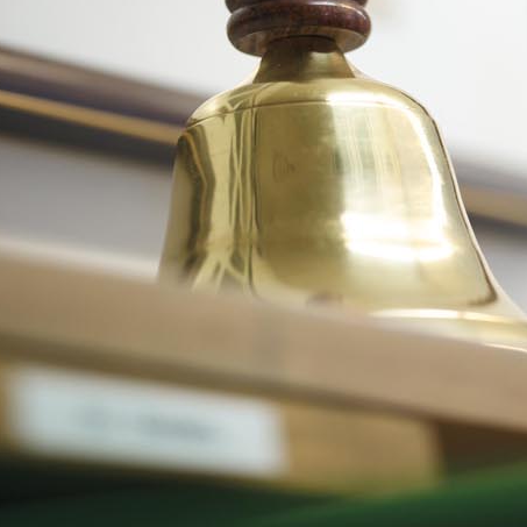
[request] Could you work out the distance between the surface at (x=490, y=31) and the surface at (x=339, y=165)?
[reply] about 0.317 m
[request] From where the camera stands, is the surface at (x=490, y=31) or the white label on shelf closer?
[reply] the white label on shelf
[request] For my depth test, please say which of the surface at (x=162, y=114) and the surface at (x=339, y=165) is the farther object.
[reply] the surface at (x=162, y=114)
[request] Could you estimate how far the surface at (x=71, y=228) is from the camera?
[reply] about 0.859 m
